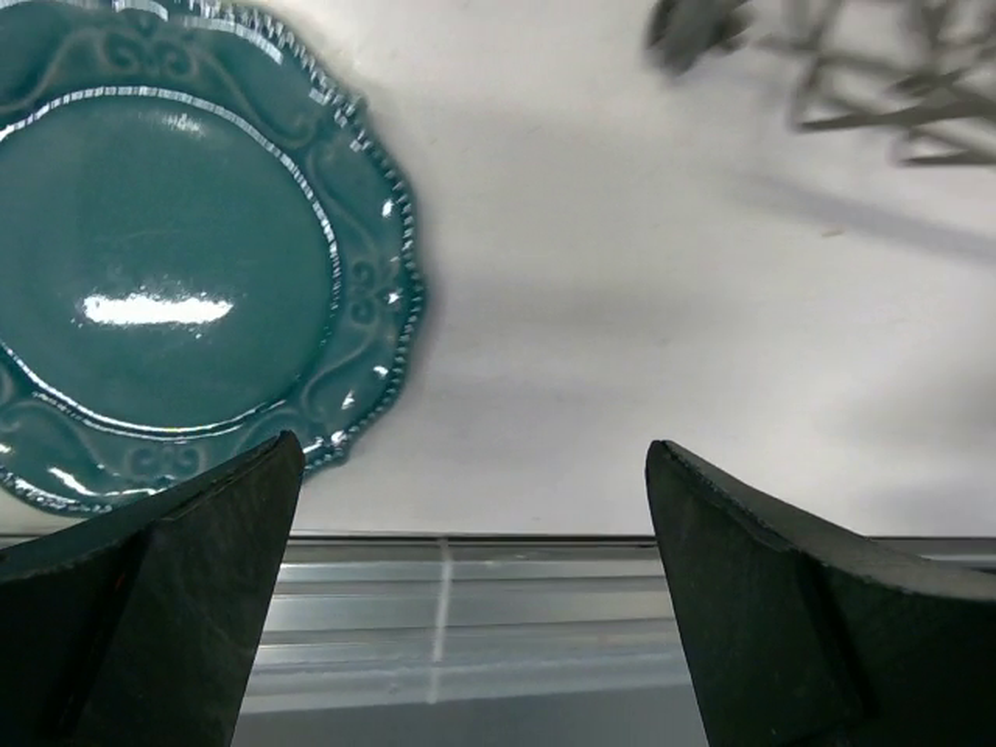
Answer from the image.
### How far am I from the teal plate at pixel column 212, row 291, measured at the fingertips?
approximately 15.6 centimeters

